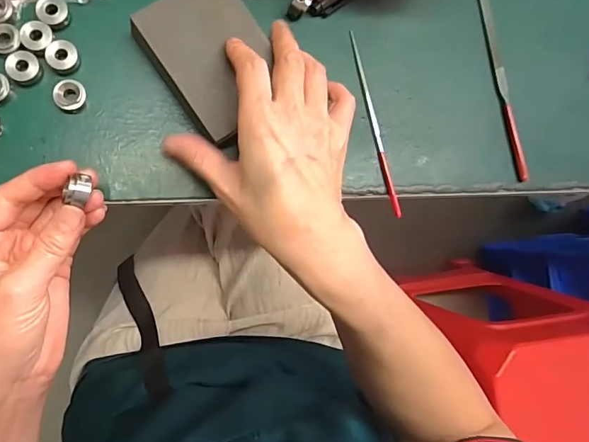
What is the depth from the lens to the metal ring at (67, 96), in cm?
28.3
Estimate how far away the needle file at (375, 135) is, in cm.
30.8
